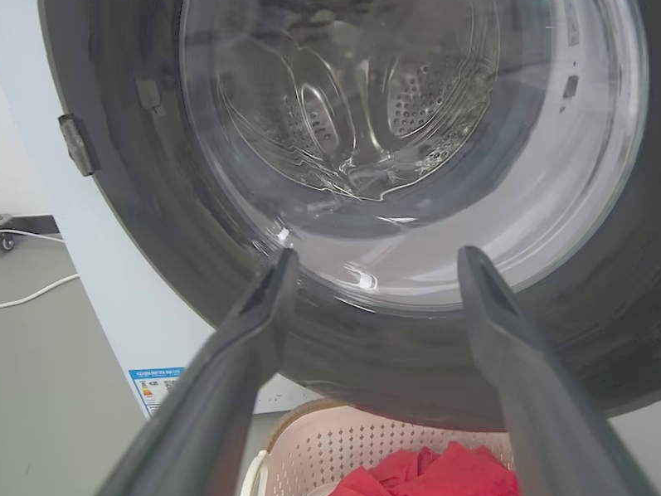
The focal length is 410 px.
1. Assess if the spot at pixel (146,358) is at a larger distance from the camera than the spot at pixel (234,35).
yes
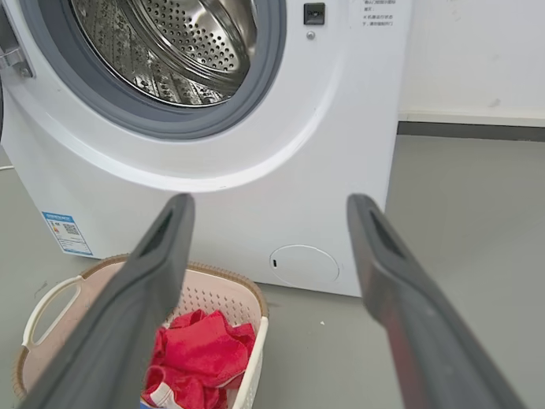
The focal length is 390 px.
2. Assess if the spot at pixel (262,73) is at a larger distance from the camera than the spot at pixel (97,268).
no
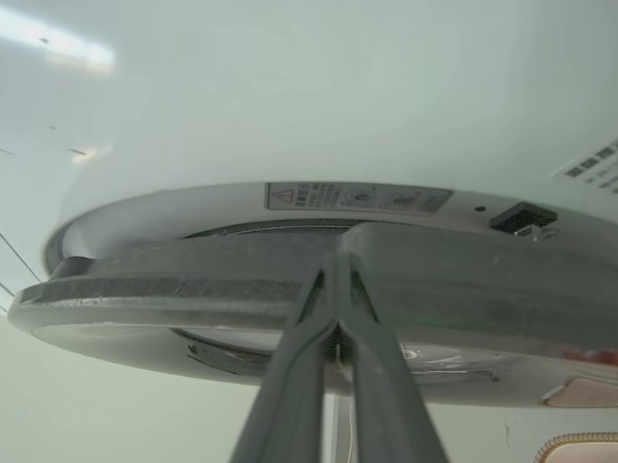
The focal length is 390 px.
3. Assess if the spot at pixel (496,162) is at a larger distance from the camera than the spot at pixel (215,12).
yes
